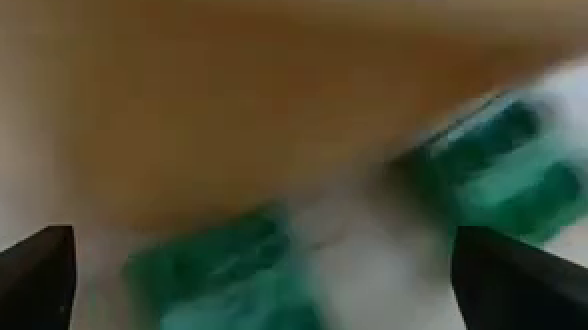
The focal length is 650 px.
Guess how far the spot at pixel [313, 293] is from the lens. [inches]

About 5.2 inches.

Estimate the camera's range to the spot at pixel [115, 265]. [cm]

The depth is 13.4 centimeters.

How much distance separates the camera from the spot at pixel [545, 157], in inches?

It's roughly 6.4 inches from the lens.

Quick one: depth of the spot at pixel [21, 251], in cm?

8.9 centimeters or so.

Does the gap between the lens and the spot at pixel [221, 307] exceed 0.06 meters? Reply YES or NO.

YES

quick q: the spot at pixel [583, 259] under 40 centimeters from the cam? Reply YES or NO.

YES

